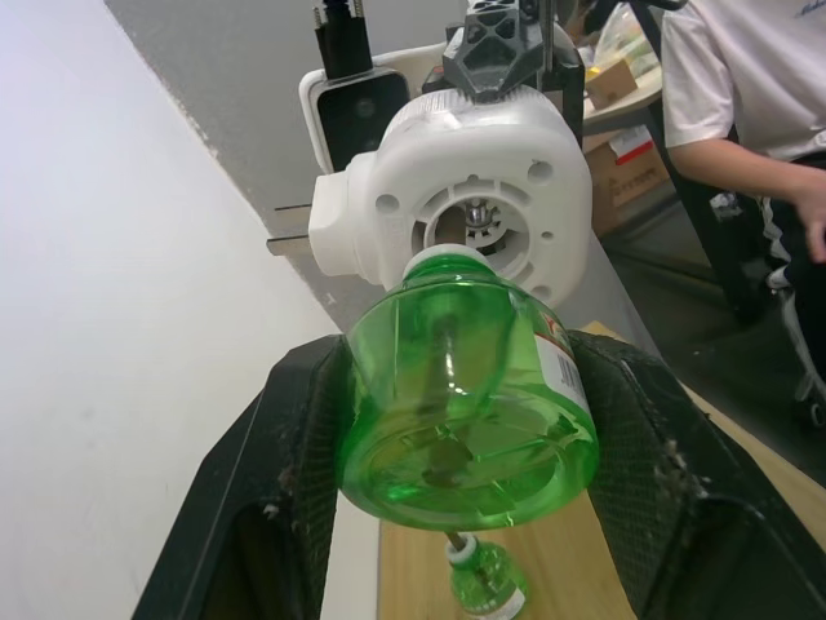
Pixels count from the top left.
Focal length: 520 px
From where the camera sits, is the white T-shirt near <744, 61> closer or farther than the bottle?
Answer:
Farther.
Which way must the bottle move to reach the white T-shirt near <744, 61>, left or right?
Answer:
Right.
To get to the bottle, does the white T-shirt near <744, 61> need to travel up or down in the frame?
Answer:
Down.
